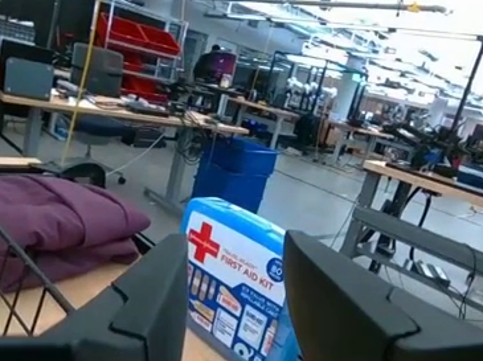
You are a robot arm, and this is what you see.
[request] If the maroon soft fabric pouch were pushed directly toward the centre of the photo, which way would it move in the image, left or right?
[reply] Right
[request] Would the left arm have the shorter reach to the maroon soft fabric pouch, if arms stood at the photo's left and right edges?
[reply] Yes
